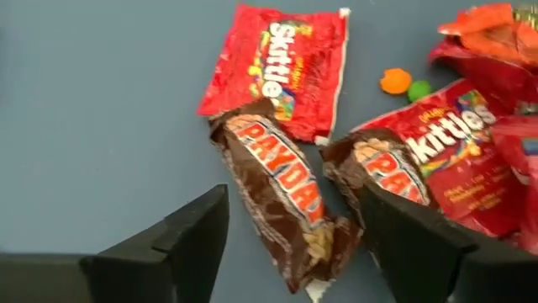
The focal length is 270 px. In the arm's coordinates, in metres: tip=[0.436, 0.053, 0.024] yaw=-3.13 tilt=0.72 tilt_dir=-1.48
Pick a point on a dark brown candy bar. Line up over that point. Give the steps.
Dark brown candy bar: pixel (285, 199)
Spot straight below the gripper: (296, 201)
Offset right in the picture: about -0.005 m
Offset up in the picture: about 0.000 m
Picture right, in the arm's axes = (cos(yaw), sin(yaw)) = (cos(-3.13), sin(-3.13)) = (-1.000, -0.012)
Picture up, in the arm's axes = (-sin(yaw), cos(yaw)) = (0.012, -1.000)
Move = offset right * picture right + offset up * picture up = -0.005 * (-1.000, -0.012) + 0.000 * (0.012, -1.000) = (0.005, 0.000) m
Goal = tip + move = (0.436, 0.053) + (0.005, 0.000) = (0.441, 0.053) m
Length of the move = sqrt(0.005^2 + 0.000^2) = 0.005 m
Lined up to begin with (within 0.02 m)? 0.005 < 0.02, so yes
